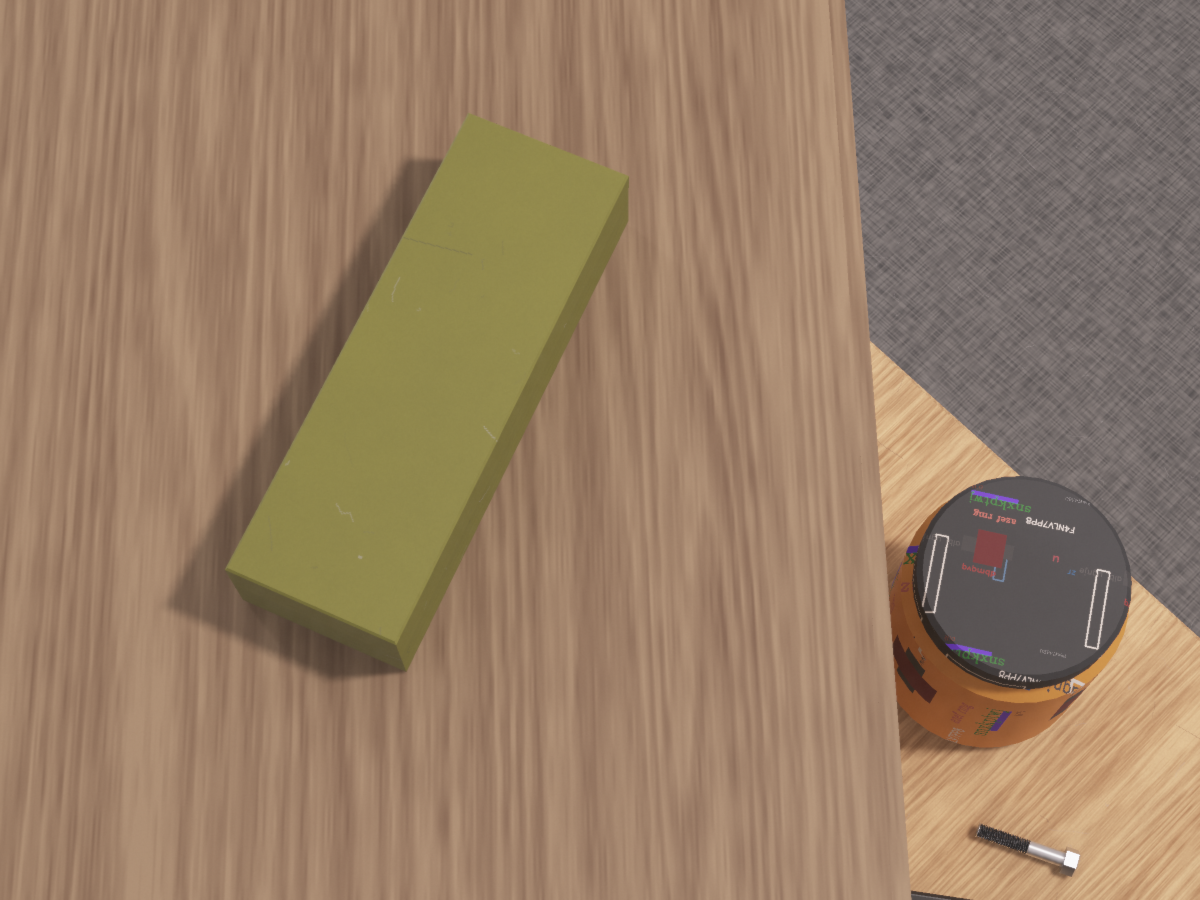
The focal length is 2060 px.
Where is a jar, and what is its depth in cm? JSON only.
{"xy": [1006, 610], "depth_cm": 73.2}
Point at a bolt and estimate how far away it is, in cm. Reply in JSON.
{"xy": [1033, 849], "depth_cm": 79.5}
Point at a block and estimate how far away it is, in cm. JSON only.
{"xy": [432, 392], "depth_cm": 44.6}
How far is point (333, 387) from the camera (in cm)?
44.7
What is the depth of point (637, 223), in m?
0.486
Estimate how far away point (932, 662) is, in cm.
74.6
